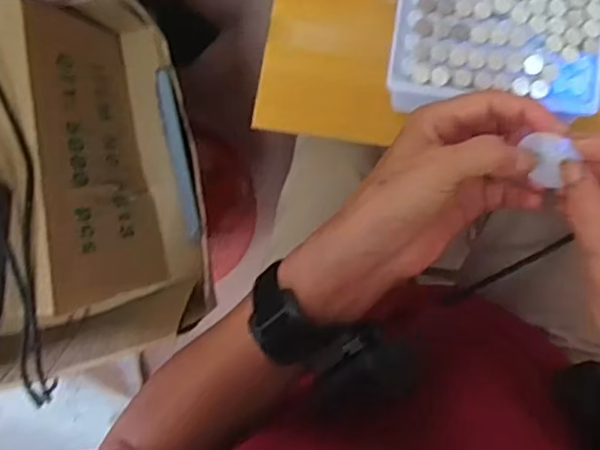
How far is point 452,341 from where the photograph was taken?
408 mm

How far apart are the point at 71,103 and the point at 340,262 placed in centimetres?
34.2

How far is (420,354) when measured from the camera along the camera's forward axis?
0.37 metres

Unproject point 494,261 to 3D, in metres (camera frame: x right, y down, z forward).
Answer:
(0.177, 0.030, 0.530)

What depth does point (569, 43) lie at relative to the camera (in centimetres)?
33.5

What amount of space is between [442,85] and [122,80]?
15.37 inches

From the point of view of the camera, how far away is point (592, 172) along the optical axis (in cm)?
27.5

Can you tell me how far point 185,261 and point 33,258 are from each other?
17.7cm

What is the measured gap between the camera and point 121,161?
0.60m

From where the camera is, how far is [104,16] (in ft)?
2.06

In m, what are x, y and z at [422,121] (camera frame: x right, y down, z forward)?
(0.066, -0.056, 0.307)

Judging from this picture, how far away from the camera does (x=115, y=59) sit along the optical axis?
2.031ft

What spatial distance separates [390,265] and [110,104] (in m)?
0.40

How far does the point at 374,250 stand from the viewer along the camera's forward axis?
30.0cm

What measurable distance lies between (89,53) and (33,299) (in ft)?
0.74

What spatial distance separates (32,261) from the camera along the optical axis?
0.50 m

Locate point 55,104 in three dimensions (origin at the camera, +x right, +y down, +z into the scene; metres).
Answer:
(-0.202, -0.106, 0.517)
